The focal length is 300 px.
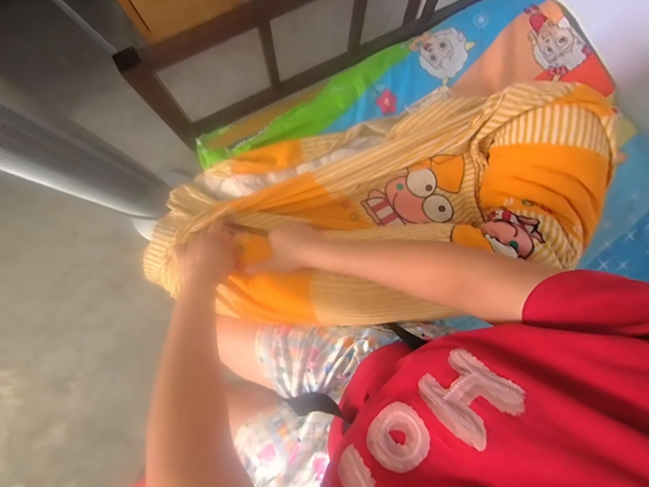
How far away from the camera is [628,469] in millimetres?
155

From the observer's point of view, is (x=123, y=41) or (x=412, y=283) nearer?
(x=412, y=283)

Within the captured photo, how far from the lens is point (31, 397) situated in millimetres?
1112

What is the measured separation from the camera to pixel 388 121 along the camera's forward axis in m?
0.672

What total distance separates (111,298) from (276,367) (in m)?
1.079

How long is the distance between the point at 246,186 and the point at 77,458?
4.240 feet

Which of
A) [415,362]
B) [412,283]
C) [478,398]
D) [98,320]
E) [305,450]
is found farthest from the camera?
[98,320]

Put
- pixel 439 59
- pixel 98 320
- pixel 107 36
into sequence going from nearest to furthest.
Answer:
pixel 439 59
pixel 98 320
pixel 107 36

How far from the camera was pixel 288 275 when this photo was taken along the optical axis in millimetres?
479

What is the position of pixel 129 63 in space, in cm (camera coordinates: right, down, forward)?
(-30.7, -28.5, 47.6)

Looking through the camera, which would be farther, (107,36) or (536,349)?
(107,36)

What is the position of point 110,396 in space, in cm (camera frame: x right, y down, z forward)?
(-83.5, 59.4, 117.3)

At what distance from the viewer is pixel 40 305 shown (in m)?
1.140

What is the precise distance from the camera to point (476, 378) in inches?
9.58

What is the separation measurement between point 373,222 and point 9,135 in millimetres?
689

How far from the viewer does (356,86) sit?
2.303 feet

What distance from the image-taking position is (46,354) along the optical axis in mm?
1137

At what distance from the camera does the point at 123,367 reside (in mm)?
1219

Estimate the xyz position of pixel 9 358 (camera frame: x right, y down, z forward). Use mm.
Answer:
(-1176, 431, 1125)

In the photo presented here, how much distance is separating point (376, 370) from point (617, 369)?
0.295 metres

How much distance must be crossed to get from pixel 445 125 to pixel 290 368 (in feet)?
1.684

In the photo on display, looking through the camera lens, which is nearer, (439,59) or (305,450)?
(305,450)

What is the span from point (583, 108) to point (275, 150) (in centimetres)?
52.1
